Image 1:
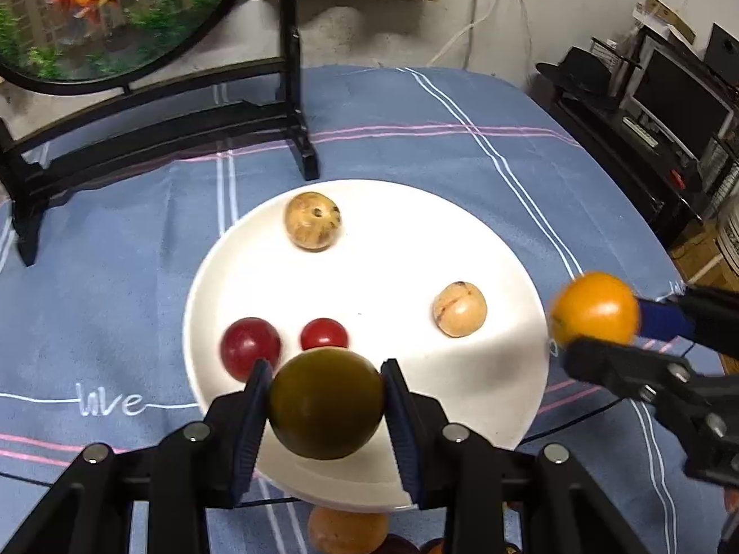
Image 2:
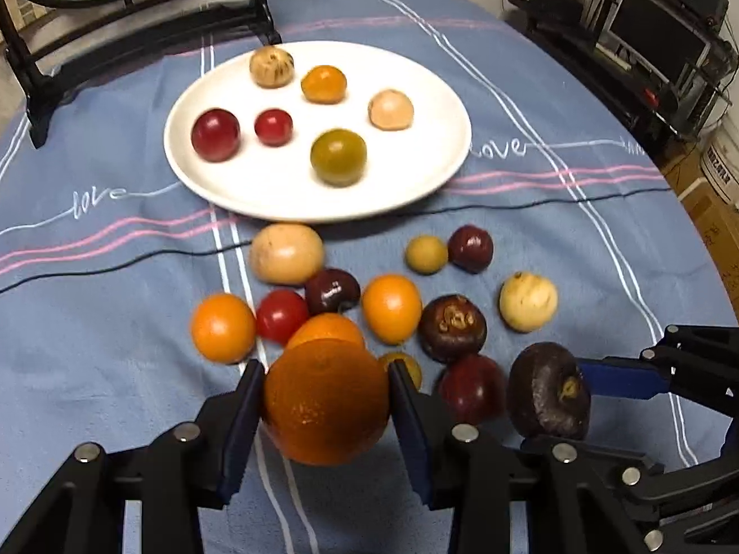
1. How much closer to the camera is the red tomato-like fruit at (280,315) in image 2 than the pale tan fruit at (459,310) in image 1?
4.2 cm
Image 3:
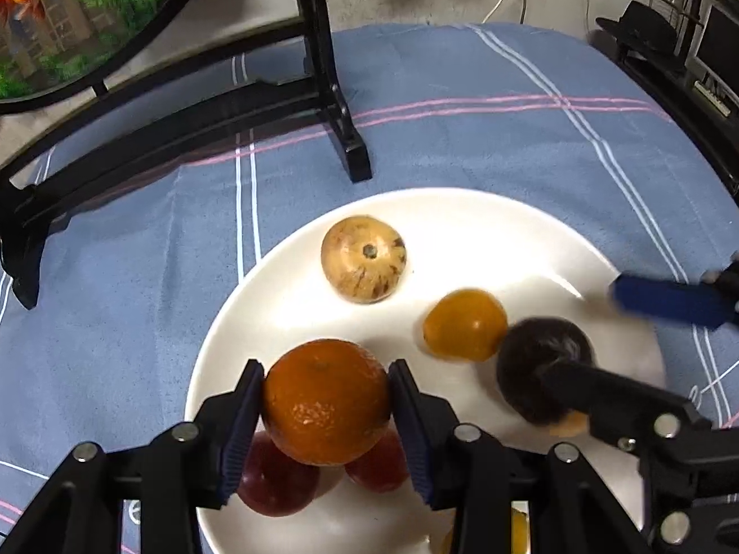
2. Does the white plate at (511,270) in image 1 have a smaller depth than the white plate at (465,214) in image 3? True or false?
False
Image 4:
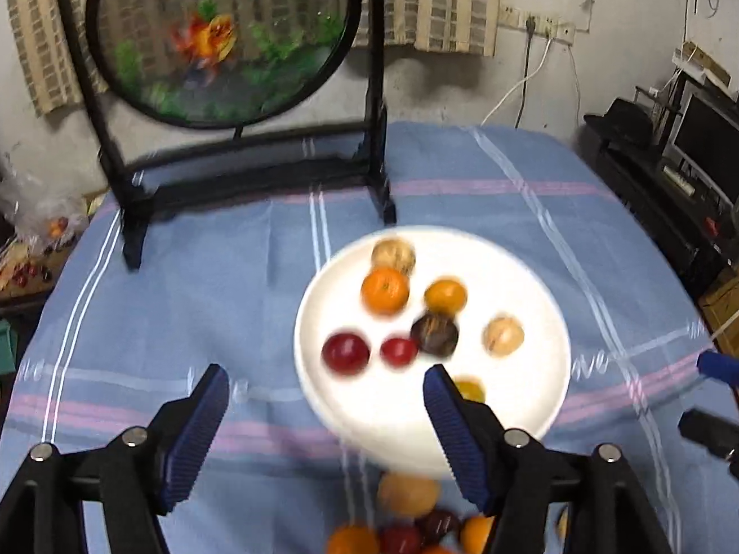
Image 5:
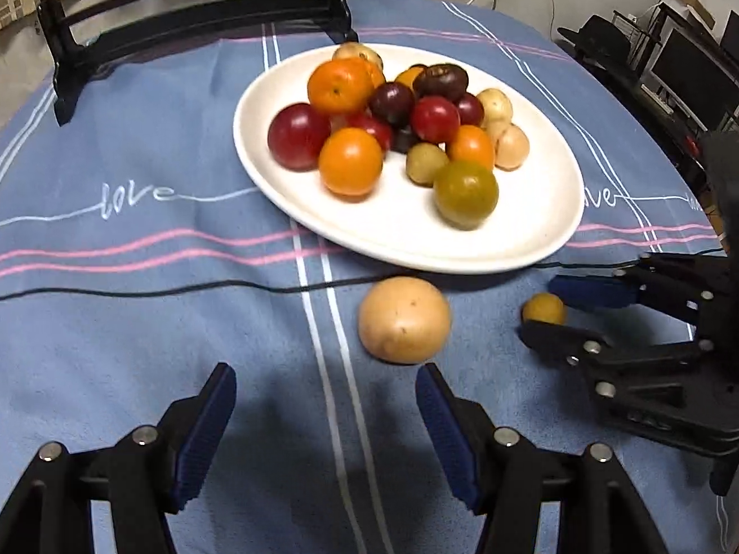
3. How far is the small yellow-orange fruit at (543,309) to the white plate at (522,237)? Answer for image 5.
5.2 cm
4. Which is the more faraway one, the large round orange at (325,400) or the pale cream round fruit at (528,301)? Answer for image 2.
The pale cream round fruit
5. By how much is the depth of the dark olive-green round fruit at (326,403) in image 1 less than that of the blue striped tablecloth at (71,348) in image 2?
9.5 cm
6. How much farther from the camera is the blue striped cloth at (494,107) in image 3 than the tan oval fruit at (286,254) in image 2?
5.7 cm
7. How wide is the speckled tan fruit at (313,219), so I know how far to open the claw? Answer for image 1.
4.5 cm
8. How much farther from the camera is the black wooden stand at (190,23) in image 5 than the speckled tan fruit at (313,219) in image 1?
4.0 cm
